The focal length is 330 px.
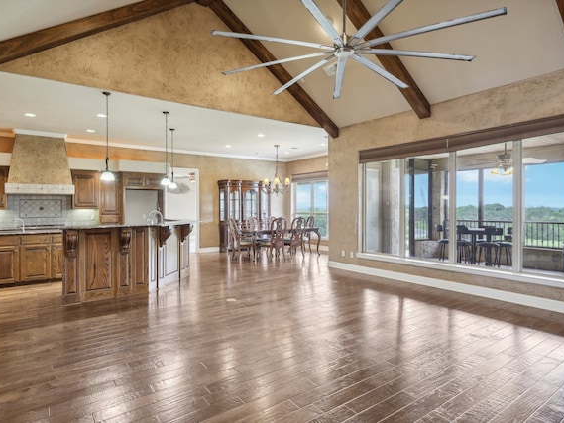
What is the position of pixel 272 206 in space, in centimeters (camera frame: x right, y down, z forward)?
(-36, -18, 1147)

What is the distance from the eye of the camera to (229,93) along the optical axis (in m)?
5.81

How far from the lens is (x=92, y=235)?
462 cm

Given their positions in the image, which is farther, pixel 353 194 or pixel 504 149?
pixel 353 194

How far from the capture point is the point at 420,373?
2.65 meters

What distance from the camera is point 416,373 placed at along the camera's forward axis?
8.69 ft

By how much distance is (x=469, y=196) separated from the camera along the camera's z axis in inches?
218

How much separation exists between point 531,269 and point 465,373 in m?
3.00

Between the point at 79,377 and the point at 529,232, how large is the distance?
5755 millimetres

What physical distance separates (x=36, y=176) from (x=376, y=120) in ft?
23.1

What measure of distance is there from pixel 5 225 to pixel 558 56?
1020cm

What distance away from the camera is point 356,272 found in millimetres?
6805

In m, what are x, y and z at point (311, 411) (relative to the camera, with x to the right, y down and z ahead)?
(0.19, 1.31, 2.14)

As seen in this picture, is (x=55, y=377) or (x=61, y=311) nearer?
(x=55, y=377)

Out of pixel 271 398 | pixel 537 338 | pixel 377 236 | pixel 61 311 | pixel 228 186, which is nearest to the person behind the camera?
pixel 271 398

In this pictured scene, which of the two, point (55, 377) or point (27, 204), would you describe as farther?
point (27, 204)

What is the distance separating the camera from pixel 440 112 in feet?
18.1

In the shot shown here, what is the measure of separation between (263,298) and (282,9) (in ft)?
14.7

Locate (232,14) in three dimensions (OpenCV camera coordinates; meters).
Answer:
(-0.86, -3.42, 5.64)

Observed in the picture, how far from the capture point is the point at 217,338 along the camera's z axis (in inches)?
131

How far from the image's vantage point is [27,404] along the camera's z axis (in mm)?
2170

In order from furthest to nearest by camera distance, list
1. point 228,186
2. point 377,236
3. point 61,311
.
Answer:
point 228,186 → point 377,236 → point 61,311

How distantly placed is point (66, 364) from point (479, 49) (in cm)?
589
